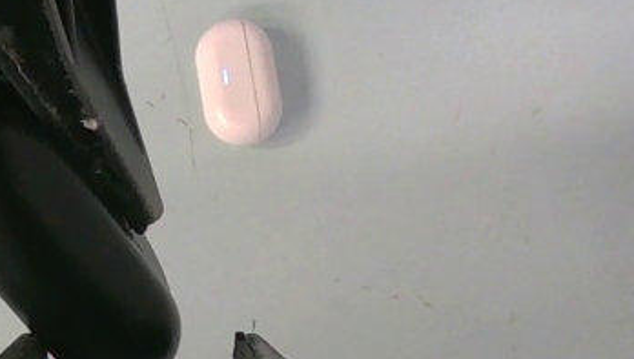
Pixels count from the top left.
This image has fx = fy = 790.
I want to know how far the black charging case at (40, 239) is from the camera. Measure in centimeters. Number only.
11.8

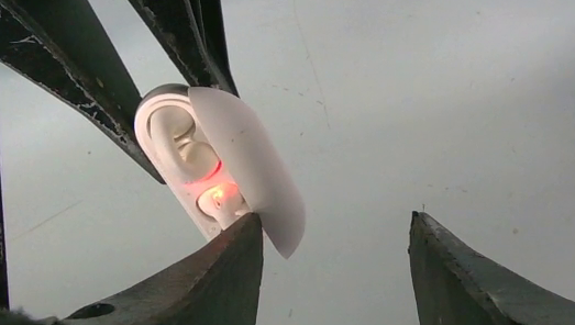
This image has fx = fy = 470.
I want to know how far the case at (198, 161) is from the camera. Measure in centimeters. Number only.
15.3

